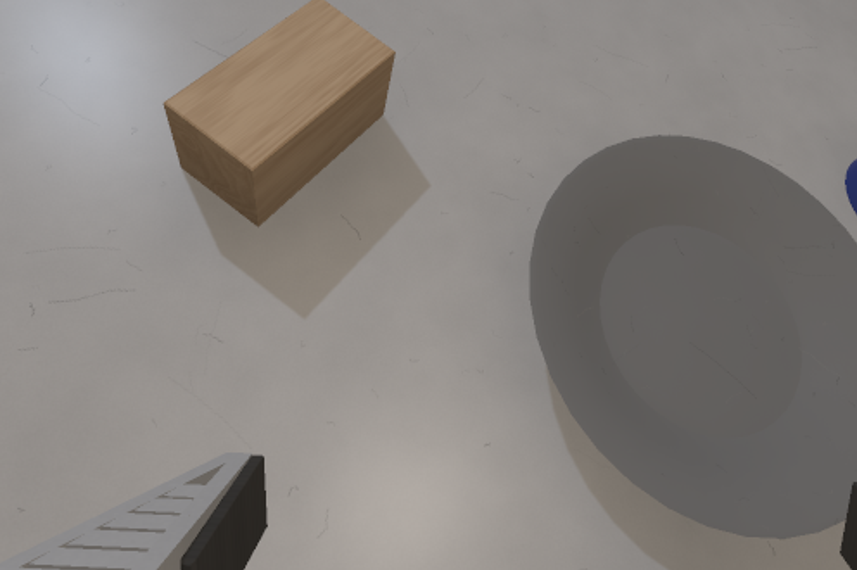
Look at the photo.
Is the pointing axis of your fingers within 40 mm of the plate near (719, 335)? No
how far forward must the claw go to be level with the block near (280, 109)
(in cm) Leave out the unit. 13.9
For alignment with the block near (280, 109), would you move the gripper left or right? left
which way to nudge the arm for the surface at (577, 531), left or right right
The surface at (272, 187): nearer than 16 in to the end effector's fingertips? Yes
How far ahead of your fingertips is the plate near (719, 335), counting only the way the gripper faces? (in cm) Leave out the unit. 17.1
